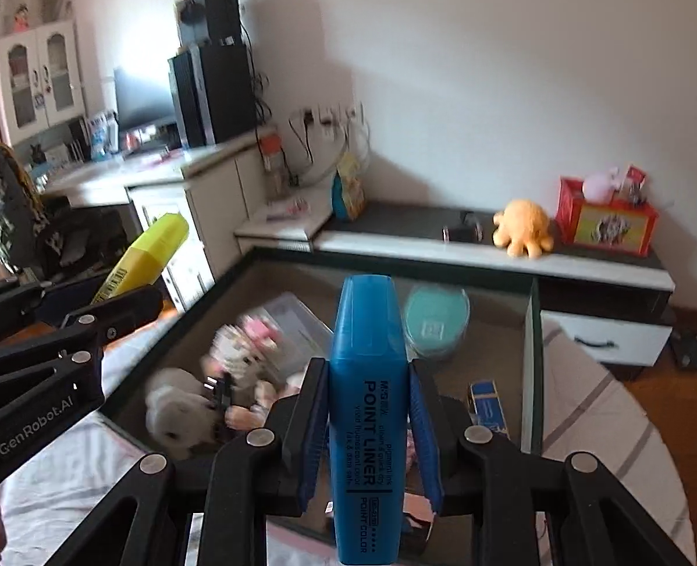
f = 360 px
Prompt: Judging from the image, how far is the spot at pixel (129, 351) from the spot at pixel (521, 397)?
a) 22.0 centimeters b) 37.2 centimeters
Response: b

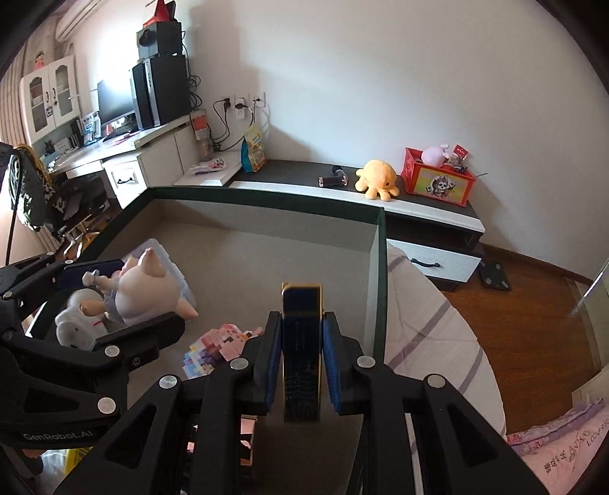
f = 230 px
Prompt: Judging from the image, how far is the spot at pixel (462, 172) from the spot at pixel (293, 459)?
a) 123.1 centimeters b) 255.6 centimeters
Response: a

